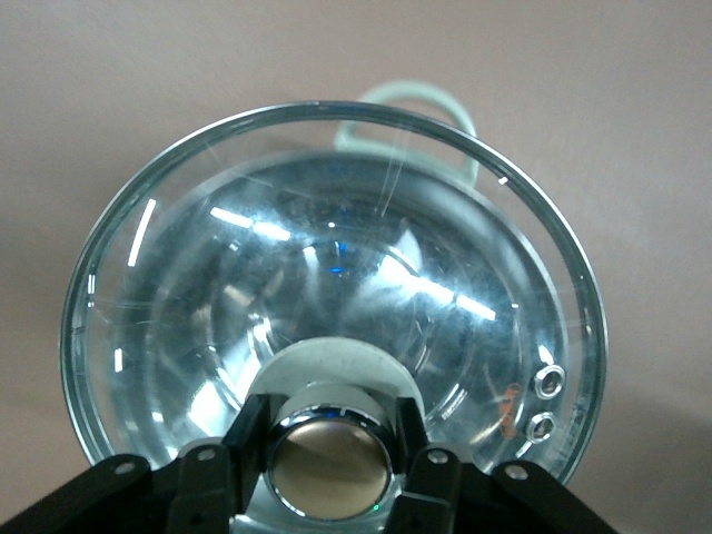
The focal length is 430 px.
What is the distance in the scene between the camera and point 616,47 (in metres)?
0.307

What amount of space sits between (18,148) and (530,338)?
37.6 centimetres

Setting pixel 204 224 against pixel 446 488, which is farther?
pixel 204 224

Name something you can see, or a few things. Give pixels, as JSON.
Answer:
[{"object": "clear glass lid", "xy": [334, 289]}]

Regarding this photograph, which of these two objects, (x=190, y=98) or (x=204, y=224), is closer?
(x=204, y=224)

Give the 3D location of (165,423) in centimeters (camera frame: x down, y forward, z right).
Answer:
(7.7, 21.6, -9.8)

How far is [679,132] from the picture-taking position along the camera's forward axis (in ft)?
1.051

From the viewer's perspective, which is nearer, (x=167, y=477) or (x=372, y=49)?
(x=167, y=477)

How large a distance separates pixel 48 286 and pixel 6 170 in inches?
3.61

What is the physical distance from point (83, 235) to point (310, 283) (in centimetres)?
22.2

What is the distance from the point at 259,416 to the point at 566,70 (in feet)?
1.035

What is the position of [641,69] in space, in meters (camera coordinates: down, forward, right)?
(-0.147, 0.311, 0.205)

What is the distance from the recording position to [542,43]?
1.006ft

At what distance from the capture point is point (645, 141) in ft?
1.055

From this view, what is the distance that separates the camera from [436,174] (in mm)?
195

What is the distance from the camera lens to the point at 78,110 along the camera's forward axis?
1.029 feet

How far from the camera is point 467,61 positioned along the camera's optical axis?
0.309m

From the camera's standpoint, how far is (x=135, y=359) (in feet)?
0.691
